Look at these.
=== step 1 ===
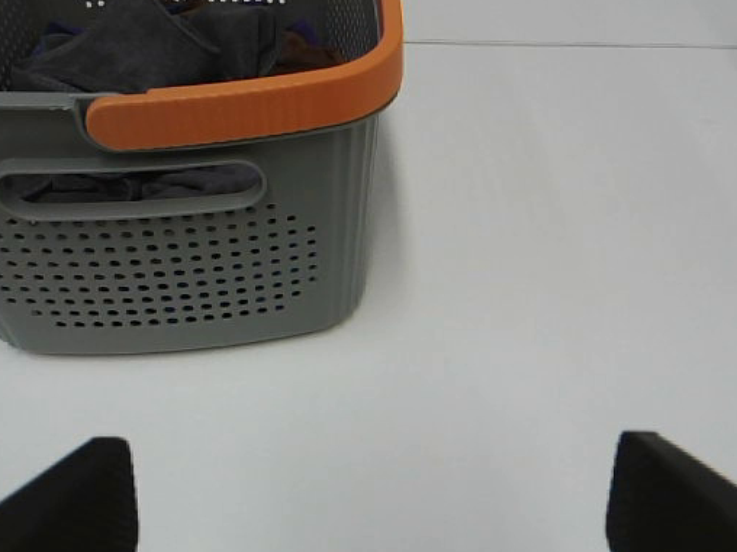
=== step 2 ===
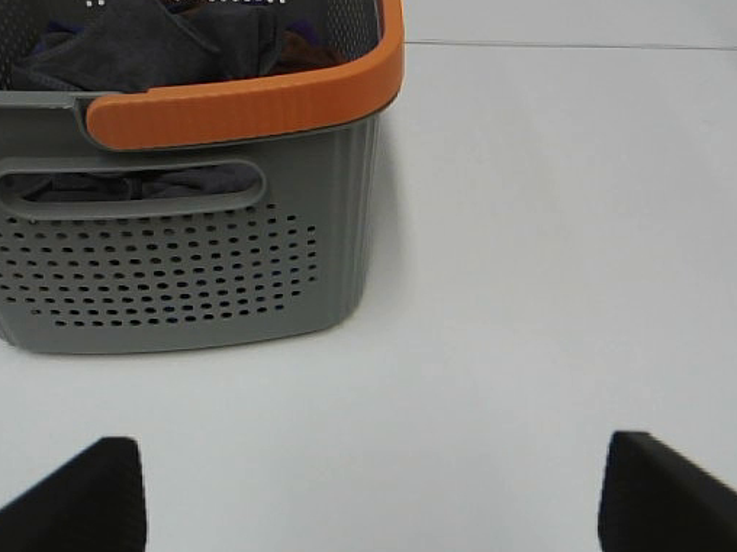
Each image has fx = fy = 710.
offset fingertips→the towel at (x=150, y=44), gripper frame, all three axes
5.5 inches left / 2.4 inches up / 15.9 inches forward
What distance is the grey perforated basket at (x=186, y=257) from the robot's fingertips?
10.8 inches
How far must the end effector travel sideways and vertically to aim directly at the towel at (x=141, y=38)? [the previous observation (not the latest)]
5.7 inches left / 2.5 inches up
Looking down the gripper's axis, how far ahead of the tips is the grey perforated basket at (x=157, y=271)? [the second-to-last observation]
10.4 inches
